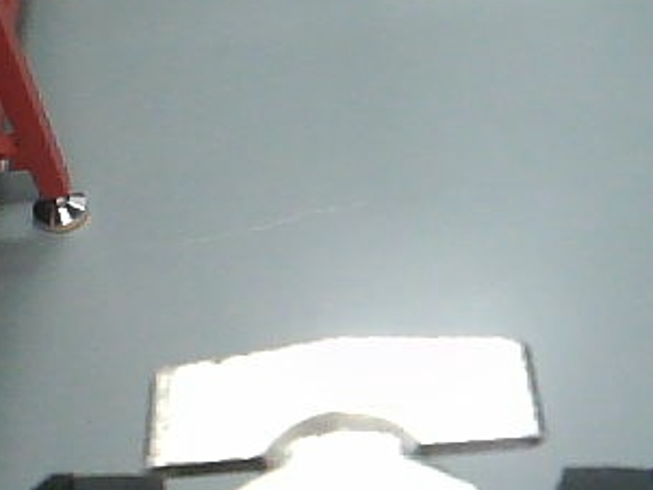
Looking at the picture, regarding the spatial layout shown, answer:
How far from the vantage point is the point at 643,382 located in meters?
1.335

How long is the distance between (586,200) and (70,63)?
0.883m

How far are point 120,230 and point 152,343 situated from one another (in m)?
0.215

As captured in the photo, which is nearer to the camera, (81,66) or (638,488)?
(638,488)

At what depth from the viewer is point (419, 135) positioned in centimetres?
164.2

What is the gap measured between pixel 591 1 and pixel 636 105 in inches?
10.66

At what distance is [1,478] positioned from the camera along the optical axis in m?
1.300

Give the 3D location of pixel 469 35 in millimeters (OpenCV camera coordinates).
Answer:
(241, -353, 1795)

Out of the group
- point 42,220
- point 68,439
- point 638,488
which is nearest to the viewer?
point 638,488

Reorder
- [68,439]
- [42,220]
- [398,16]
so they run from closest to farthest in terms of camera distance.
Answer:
[68,439] < [42,220] < [398,16]

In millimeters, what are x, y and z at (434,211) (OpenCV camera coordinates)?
(157, -49, 1544)

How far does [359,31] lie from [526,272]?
582 millimetres

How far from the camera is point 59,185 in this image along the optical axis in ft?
5.063

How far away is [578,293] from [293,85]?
0.589m

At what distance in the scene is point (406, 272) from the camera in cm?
147.6

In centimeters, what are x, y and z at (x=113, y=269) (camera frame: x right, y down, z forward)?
(-29.7, 3.5, 150.1)

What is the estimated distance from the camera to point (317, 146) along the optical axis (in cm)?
163.9

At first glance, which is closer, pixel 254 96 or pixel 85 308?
pixel 85 308

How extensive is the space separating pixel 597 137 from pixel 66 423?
87.4cm

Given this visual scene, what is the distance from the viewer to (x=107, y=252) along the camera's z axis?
1520 mm

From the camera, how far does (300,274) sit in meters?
1.477

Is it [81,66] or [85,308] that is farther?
[81,66]

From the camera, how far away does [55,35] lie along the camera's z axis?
6.095 ft
